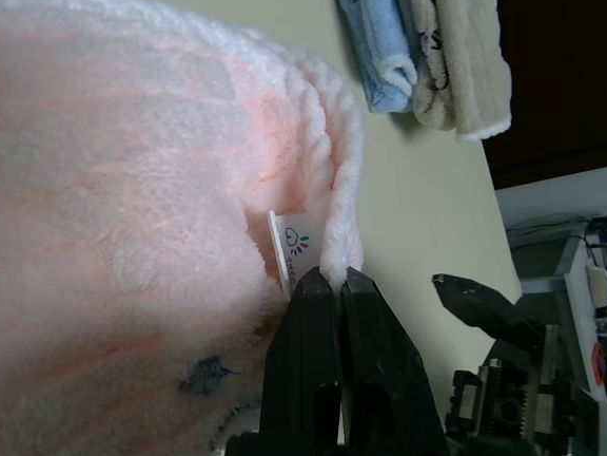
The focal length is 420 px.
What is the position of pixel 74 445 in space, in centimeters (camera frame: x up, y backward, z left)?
(-6.9, -12.8, 7.3)

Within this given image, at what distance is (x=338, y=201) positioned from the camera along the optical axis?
0.157 m

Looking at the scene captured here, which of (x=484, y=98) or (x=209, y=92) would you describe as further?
(x=484, y=98)

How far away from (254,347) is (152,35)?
134 millimetres

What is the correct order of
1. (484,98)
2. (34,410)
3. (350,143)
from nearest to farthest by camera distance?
(34,410) → (350,143) → (484,98)

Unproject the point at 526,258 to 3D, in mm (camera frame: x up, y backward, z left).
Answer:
(-104, -1439, -761)

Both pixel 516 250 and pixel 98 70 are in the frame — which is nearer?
pixel 98 70

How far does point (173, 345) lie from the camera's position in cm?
14.7

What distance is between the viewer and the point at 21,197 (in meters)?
0.135

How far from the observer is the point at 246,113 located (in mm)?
187

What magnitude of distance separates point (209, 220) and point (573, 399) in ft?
0.645

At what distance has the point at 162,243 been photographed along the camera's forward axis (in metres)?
0.149

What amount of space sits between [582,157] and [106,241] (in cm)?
189.9

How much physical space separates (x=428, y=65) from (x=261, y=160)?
0.210 meters

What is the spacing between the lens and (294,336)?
0.371 feet

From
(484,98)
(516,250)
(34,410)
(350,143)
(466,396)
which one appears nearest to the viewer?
(34,410)

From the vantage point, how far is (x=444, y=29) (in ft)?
1.007

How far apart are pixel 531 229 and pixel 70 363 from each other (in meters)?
1.830

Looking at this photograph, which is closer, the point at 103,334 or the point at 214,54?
the point at 103,334

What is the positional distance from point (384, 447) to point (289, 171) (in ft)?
0.408

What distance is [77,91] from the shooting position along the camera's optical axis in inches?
5.93

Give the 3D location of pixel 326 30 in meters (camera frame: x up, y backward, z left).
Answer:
(0.144, -0.305, -0.016)

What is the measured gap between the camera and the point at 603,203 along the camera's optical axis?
163.3 cm
